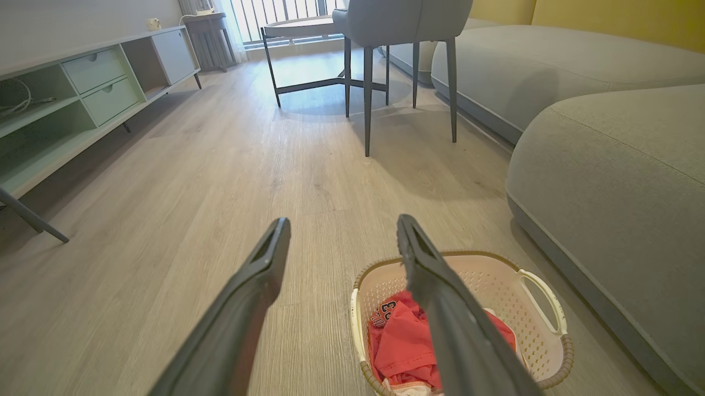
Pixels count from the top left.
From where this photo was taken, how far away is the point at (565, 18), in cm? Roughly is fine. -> 138
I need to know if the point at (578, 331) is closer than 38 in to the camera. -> yep
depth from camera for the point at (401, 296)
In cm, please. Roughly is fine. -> 53
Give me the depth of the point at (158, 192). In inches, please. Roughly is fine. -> 42
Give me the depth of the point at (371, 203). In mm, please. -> 880
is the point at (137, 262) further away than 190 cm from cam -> nope
